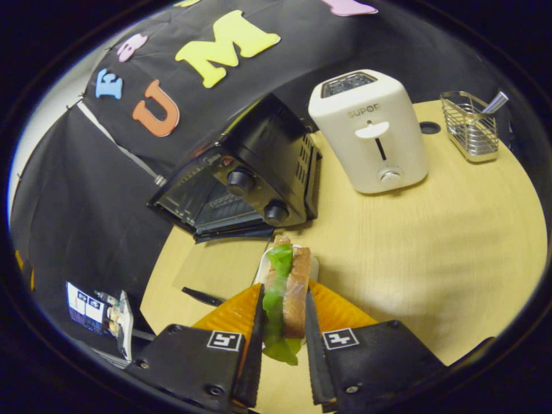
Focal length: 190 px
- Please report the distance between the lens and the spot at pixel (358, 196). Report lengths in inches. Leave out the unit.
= 9.9
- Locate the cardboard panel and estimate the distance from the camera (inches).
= no cardboard panel in this image
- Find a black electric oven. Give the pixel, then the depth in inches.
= (245, 172), 7.8 in
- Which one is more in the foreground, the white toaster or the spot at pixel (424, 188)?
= white toaster
